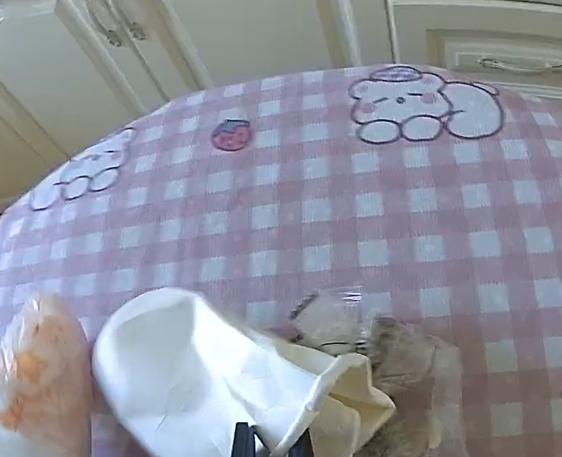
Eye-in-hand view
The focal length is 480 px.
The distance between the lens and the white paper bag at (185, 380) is 14 centimeters.
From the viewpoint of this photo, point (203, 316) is 15 centimeters away.
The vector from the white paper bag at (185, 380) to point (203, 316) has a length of 2 centimeters.
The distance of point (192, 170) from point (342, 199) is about 8 centimeters.
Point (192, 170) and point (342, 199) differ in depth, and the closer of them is point (342, 199).
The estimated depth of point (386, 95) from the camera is 24 centimeters.
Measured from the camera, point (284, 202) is 22 centimeters away.
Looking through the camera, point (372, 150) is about 23 centimeters away.
